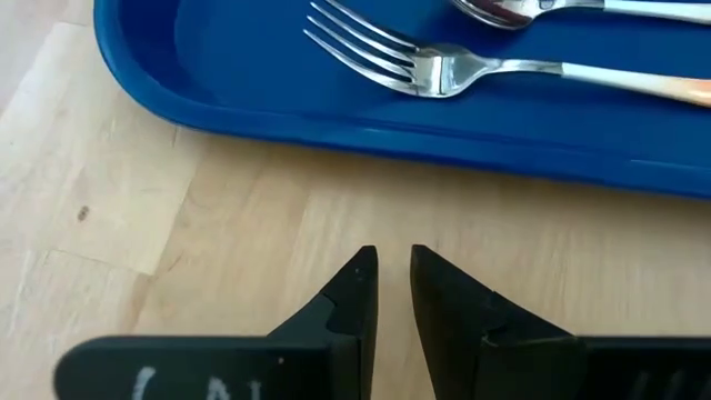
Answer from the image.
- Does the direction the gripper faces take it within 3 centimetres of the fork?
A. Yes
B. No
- B
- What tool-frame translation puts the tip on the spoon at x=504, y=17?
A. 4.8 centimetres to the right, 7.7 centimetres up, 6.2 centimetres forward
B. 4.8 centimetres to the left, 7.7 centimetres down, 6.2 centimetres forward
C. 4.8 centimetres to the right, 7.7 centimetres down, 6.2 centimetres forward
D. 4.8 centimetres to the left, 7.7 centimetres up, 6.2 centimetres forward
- A
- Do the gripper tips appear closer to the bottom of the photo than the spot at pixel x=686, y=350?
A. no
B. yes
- A
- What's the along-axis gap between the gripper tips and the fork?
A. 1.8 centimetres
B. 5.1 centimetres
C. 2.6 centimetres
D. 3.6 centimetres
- B
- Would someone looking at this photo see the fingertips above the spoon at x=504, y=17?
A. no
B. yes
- A
